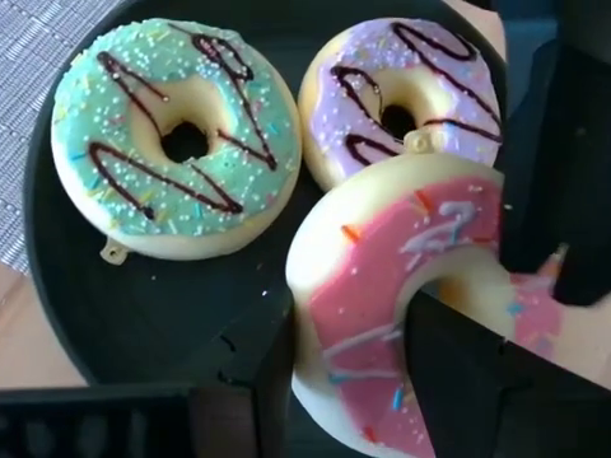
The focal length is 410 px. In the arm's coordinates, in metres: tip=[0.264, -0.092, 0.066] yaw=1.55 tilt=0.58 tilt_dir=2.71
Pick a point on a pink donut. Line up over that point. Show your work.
Pink donut: at (395, 272)
Going straight down, the gripper lands at: (353, 305)
Offset right in the image ≈ 0.002 m
Offset up in the image ≈ 0.007 m
Image right, in the arm's axes = (cos(yaw), sin(yaw)) = (cos(1.55), sin(1.55)) = (0.021, 1.000)
Image up, in the arm's axes = (-sin(yaw), cos(yaw)) = (-1.000, 0.021)
Move = offset right × image right + offset up × image up = 0.002 × (0.021, 1.000) + 0.007 × (-1.000, 0.021) = (-0.007, 0.002) m
Goal = tip + move = (0.264, -0.092) + (-0.007, 0.002) = (0.257, -0.090) m
Length of the move = √((-0.007)² + 0.002²) = 0.007 m
Lined up before moving (within 0.02 m)? 0.007 < 0.02, so yes
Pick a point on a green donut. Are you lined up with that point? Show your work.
Green donut: at (175, 132)
Going straight down, the gripper lands at: (353, 305)
Offset right in the image ≈ -0.052 m
Offset up in the image ≈ 0.063 m
Image right, in the arm's axes = (cos(yaw), sin(yaw)) = (cos(1.55), sin(1.55)) = (0.021, 1.000)
Image up, in the arm's axes = (-sin(yaw), cos(yaw)) = (-1.000, 0.021)
Move = offset right × image right + offset up × image up = -0.052 × (0.021, 1.000) + 0.063 × (-1.000, 0.021) = (-0.064, -0.051) m
Goal = tip + move = (0.264, -0.092) + (-0.064, -0.051) = (0.200, -0.143) m
Length of the move = √((-0.064)² + (-0.051)²) = 0.082 m
Lined up (within 0.02 m)? 0.082 ≥ 0.02, so no
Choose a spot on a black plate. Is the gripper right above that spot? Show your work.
Black plate: at (148, 332)
Going straight down, the gripper lands at: (353, 305)
Offset right in the image ≈ -0.058 m
Offset up in the image ≈ -0.008 m
Image right, in the arm's axes = (cos(yaw), sin(yaw)) = (cos(1.55), sin(1.55)) = (0.021, 1.000)
Image up, in the arm's axes = (-sin(yaw), cos(yaw)) = (-1.000, 0.021)
Move = offset right × image right + offset up × image up = -0.058 × (0.021, 1.000) + (-0.008) × (-1.000, 0.021) = (0.007, -0.058) m
Goal = tip + move = (0.264, -0.092) + (0.007, -0.058) = (0.271, -0.150) m
Length of the move = √(0.007² + (-0.058)²) = 0.058 m
Lined up (within 0.02 m)? 0.058 ≥ 0.02, so no
